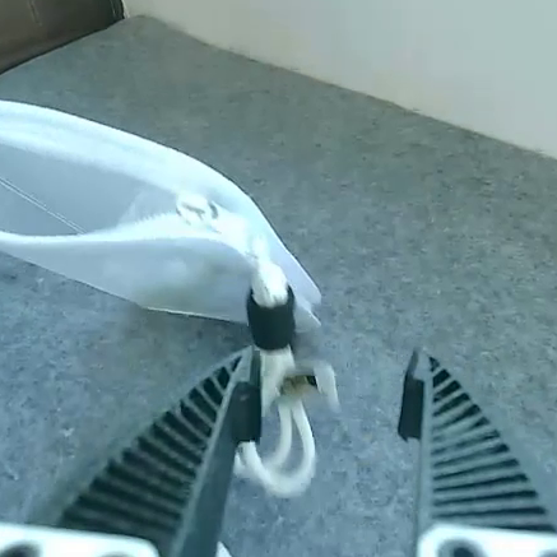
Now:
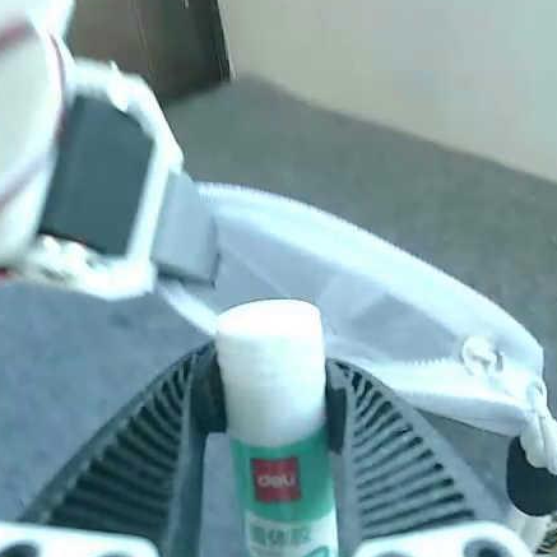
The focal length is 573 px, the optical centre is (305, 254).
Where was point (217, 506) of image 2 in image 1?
hidden
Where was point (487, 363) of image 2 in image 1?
moved
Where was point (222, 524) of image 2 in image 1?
hidden
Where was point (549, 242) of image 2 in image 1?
[441, 183]
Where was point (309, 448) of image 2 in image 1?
hidden
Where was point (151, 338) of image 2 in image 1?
[39, 293]
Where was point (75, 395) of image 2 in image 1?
out of view
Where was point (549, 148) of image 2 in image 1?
[443, 91]
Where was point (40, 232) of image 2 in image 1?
out of view
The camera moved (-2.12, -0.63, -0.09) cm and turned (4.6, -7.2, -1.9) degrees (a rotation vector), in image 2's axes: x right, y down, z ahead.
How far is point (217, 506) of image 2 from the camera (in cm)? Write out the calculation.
Match in image 1: hidden, so can't triangulate
Depth by eye ≈ 30.4 cm
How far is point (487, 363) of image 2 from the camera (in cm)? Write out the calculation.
Match in image 1: it moved, so can't triangulate
Depth by eye ≈ 16.2 cm
